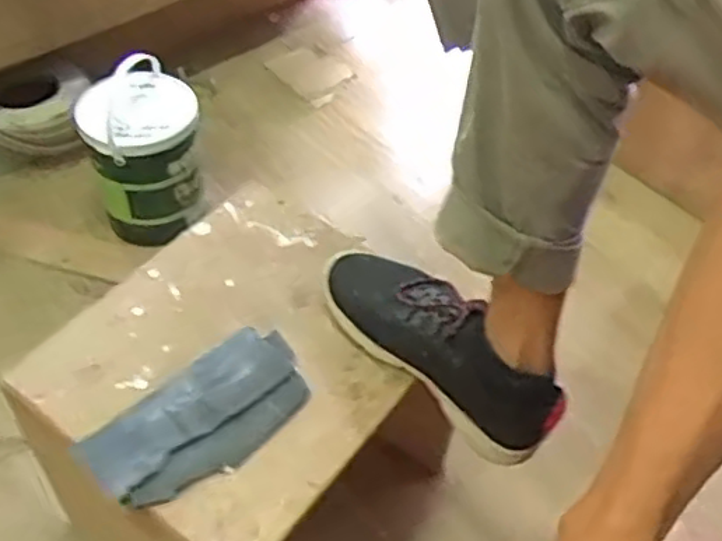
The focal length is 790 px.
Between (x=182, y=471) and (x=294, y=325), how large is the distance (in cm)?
19.1

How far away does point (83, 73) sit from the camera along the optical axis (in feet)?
4.365

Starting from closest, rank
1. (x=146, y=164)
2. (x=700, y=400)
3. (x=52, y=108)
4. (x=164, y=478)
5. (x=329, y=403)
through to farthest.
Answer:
(x=700, y=400), (x=164, y=478), (x=329, y=403), (x=146, y=164), (x=52, y=108)

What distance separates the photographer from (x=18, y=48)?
1.197 m

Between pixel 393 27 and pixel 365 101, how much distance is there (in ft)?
1.507

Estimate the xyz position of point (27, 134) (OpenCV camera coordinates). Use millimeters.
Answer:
(-554, -225, 1304)

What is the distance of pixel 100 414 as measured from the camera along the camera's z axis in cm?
70.5

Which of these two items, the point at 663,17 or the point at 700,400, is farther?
the point at 663,17

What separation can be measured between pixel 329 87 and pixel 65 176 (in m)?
0.550

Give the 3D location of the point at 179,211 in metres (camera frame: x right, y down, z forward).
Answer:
(-0.283, -0.092, 1.229)

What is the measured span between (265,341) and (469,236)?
0.256 metres

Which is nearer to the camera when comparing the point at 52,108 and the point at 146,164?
the point at 146,164

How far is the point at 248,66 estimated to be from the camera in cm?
158.5

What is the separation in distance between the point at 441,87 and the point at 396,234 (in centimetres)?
79.5

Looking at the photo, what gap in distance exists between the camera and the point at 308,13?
176.0 cm

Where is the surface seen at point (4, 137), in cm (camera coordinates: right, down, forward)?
(-58.4, -21.8, 128.8)

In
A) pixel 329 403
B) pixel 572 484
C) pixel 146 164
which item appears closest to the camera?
pixel 329 403

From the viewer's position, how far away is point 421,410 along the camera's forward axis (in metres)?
1.032

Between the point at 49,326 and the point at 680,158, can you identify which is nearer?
the point at 49,326

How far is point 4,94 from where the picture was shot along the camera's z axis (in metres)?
1.259

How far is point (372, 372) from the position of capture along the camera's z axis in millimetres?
749

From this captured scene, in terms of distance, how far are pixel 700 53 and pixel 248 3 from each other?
1.286 meters

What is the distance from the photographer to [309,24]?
173.8 centimetres
